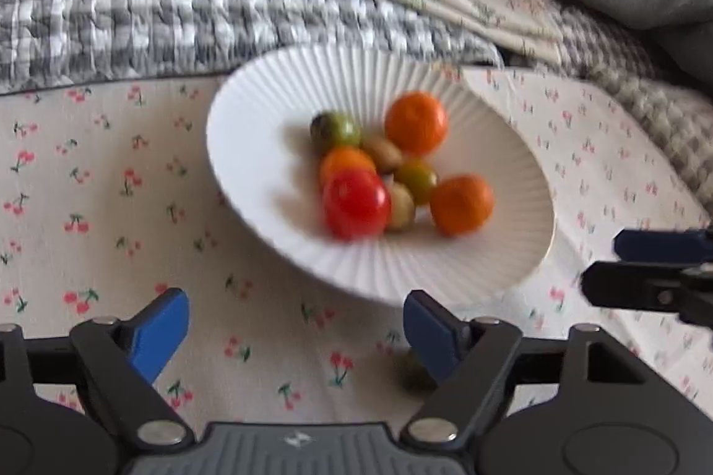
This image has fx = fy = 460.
1. Width across the red tomato at x=356, y=195, please. (Unit: centimetres) Tell me briefly.
Around 3.4 cm across.
2. Which is nearer to the camera, would you say: the white ribbed plate at x=263, y=159 or the red tomato at x=356, y=195? Tell me briefly.
Pretty sure it's the red tomato.
3. How far is the smaller orange fruit at x=462, y=201 from me, looking through this camera (centimetres)? Tell me briefly.
It's 24.1 cm away.
